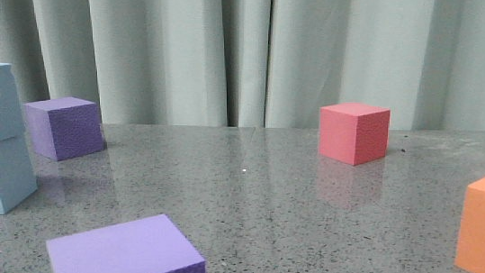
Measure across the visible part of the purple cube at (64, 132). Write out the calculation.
Physical span: about 7.4 cm
Edges: (59, 98), (69, 158)
Span in pixels = sqrt((69 - 59)^2 + (158 - 98)^2) = 61 px
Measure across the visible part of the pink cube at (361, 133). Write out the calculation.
Physical span: about 8.2 cm
Edges: (320, 131), (387, 135)
Span in pixels = sqrt((387 - 320)^2 + (135 - 131)^2) = 67 px
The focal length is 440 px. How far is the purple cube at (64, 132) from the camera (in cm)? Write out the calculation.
Depth = focal length * physical span / span in pixels = 440 * 7.4 / 61 = 53.4 cm
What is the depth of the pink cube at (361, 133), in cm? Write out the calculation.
Depth = focal length * physical span / span in pixels = 440 * 8.2 / 67 = 53.9 cm
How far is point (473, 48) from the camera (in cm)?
67.0
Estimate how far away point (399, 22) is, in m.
0.64
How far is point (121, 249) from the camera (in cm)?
21.7
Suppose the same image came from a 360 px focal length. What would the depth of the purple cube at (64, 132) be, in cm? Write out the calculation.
Depth = focal length * physical span / span in pixels = 360 * 7.4 / 61 = 43.7 cm
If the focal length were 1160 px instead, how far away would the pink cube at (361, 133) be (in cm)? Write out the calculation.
Depth = focal length * physical span / span in pixels = 1160 * 8.2 / 67 = 142.0 cm
